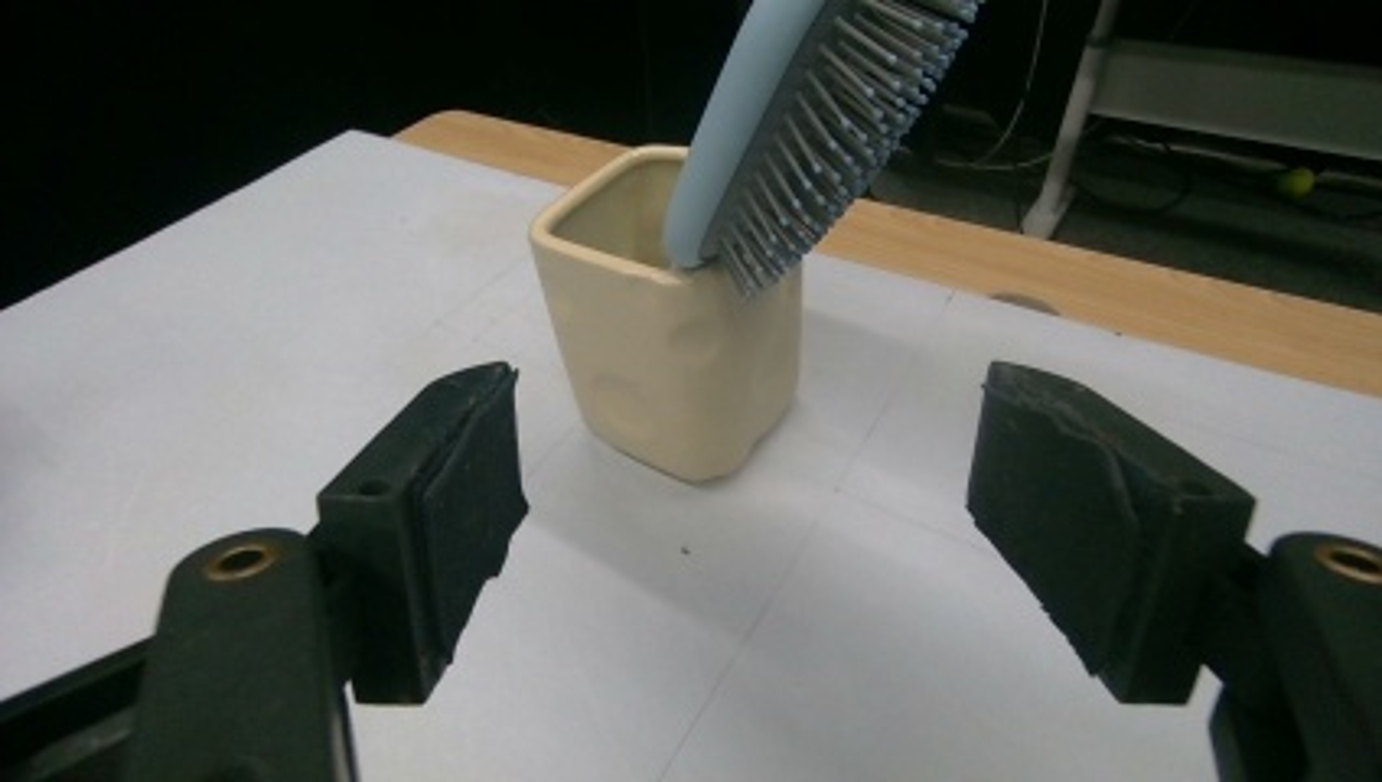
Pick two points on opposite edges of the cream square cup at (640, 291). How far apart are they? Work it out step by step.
Real span ≈ 12.4 cm
Endpoints: (552, 203), (773, 424)
Apparent span = sqrt((773 - 552)^2 + (424 - 203)^2) = 313 px
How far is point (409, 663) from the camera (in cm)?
7.4
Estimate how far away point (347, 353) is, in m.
0.384
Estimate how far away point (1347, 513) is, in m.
0.257
